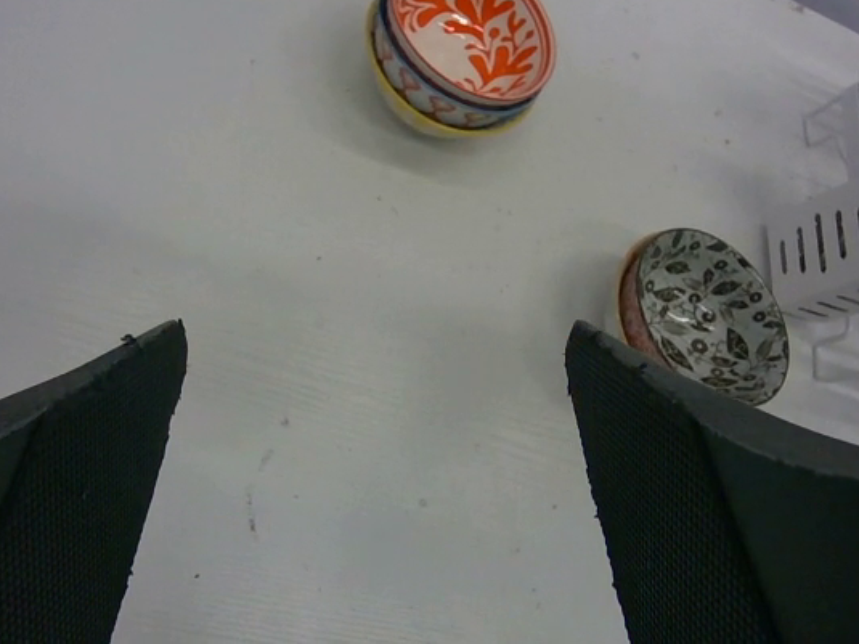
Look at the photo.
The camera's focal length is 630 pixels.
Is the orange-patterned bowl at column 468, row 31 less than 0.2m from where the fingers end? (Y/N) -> N
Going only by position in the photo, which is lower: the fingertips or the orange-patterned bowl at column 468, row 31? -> the fingertips
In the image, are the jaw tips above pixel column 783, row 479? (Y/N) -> Y
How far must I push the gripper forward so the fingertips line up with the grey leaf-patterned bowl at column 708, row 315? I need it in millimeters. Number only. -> 179
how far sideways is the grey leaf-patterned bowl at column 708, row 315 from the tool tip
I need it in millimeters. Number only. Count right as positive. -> +221
